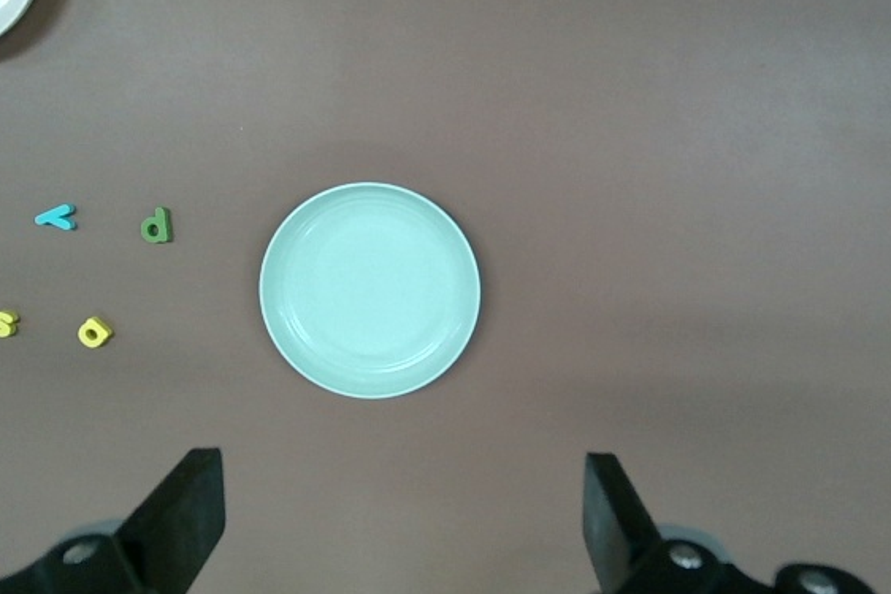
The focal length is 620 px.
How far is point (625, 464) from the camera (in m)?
0.598
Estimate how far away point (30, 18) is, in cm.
54.5
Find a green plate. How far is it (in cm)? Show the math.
Position in the image: (370, 292)
Opposite edges: (259, 290), (481, 290)
Span in the image = 481 - 259 = 222 px
Real span ≈ 20.1 cm
Distance from the camera = focal length * real span / span in the image = 620 * 20.1 / 222 = 56.1 cm
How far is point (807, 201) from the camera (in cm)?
56.2
